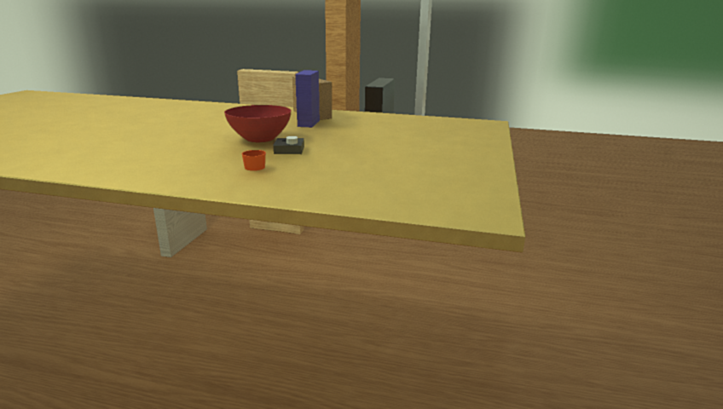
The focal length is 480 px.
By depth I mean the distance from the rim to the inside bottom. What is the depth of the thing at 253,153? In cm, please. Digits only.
2.8
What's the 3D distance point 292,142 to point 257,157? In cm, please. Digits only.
14.1
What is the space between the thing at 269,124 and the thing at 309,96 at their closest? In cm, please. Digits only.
7.4
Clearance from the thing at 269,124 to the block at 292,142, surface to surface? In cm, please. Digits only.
2.5
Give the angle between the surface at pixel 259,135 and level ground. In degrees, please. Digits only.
48
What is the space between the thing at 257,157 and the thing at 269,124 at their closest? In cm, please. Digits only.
13.5
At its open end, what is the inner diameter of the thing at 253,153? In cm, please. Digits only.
4.6
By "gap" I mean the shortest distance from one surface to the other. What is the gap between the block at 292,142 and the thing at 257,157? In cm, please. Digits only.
7.9
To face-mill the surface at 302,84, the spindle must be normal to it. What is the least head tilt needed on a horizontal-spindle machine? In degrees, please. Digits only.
0
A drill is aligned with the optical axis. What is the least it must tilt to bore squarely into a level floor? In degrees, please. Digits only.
68
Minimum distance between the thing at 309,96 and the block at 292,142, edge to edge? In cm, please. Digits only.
19.7
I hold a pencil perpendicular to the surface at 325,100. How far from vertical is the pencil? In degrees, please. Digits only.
90
